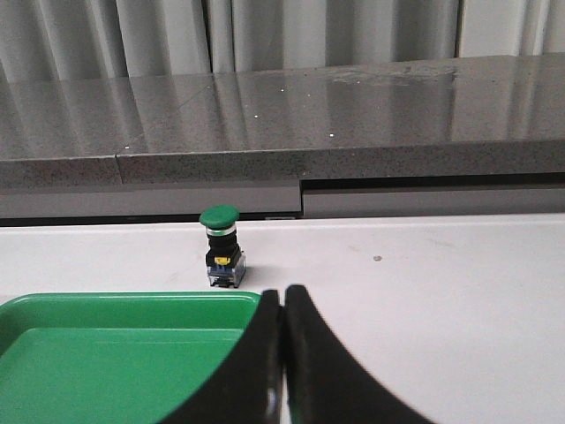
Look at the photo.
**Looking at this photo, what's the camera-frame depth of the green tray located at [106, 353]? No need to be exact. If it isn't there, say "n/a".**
about 368 mm

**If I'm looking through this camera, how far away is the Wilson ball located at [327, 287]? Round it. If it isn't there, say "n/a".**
n/a

